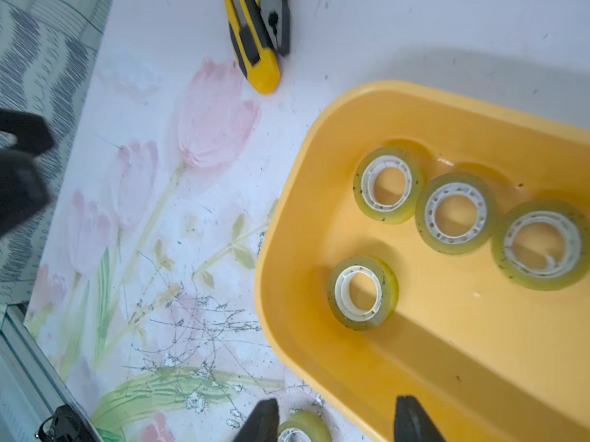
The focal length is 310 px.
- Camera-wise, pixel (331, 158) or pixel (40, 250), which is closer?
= pixel (331, 158)
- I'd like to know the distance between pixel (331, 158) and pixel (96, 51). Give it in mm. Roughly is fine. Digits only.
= 462
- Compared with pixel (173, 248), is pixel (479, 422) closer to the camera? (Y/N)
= Y
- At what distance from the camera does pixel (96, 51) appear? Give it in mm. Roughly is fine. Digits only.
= 501
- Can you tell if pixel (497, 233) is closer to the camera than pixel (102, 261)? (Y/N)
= Y
